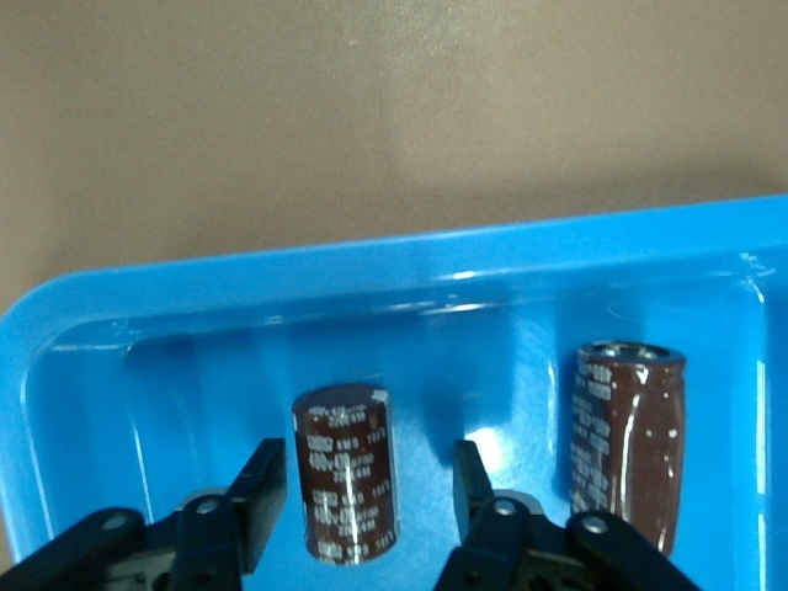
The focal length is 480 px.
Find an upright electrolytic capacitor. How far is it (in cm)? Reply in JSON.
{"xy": [341, 475], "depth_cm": 12.5}
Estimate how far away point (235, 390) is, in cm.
15.8
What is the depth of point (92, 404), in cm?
14.6
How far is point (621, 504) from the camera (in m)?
0.139
